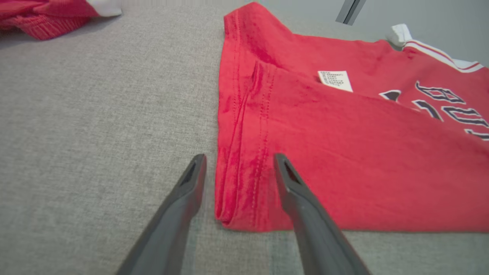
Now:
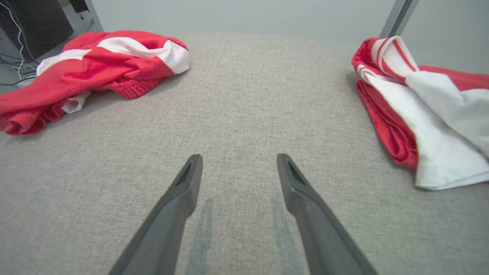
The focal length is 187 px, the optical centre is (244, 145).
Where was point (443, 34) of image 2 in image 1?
[391, 24]
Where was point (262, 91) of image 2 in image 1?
[201, 42]
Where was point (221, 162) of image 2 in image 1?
[139, 107]
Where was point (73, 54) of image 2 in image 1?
out of view
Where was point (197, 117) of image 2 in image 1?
[119, 61]
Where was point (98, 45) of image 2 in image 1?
out of view
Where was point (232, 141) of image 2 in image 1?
[157, 87]
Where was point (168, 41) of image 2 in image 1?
out of view
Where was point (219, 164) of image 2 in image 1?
[137, 108]
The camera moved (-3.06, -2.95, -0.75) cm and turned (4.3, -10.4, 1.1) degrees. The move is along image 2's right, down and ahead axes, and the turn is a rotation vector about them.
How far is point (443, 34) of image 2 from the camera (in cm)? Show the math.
In image 1: (391, 24)
Lens distortion: too large to triangulate
Depth ≈ 53.1 cm
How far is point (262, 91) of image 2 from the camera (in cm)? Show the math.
In image 1: (201, 42)
Lens distortion: small
Without the rotation = (201, 42) rotated by (-4.3, 10.4, -1.1) degrees = (235, 62)
Disparity in y = 62 − 91 = -29 px
Pixels from centre = 62 − 145 = -83 px
Depth = (focal length × move down − pixels from centre × move ahead) / disparity = (187 × (-2.95) − (-83) × (-0.75)) / (-29) = (-551.65 − 62.25) / (-29) = -613.9 / (-29) = 21.2 cm
